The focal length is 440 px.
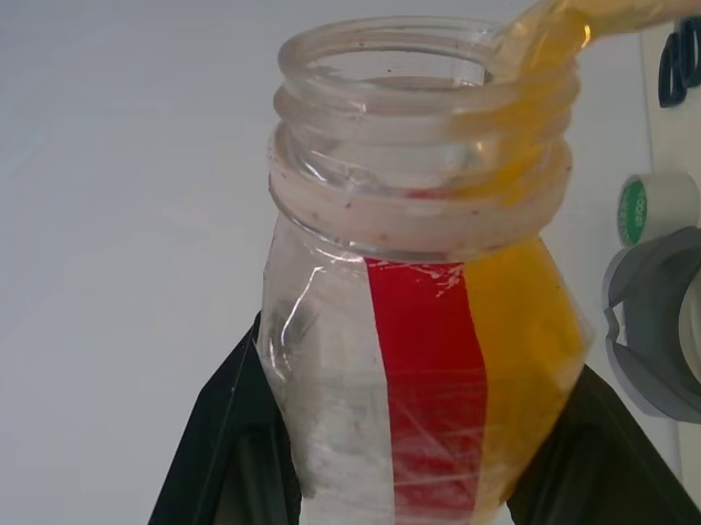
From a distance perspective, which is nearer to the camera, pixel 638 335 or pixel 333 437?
pixel 333 437

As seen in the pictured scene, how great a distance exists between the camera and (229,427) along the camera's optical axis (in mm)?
63

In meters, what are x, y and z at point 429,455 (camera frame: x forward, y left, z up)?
(0.065, -0.012, -0.029)

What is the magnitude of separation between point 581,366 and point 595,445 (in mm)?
12

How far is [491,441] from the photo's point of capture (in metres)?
0.064

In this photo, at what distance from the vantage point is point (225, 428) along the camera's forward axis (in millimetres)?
62

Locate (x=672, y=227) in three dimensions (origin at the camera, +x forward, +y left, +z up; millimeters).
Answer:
(398, -297, 33)

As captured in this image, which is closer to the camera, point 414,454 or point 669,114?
point 414,454

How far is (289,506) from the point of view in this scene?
72mm

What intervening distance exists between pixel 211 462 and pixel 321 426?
1.7cm

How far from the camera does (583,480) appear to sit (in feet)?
0.213

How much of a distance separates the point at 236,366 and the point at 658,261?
0.430 metres

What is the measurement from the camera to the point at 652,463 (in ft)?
0.202

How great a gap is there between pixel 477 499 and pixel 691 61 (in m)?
0.509

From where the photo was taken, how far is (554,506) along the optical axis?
0.067 meters

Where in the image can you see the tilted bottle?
[429, 328]

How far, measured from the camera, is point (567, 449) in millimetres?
66
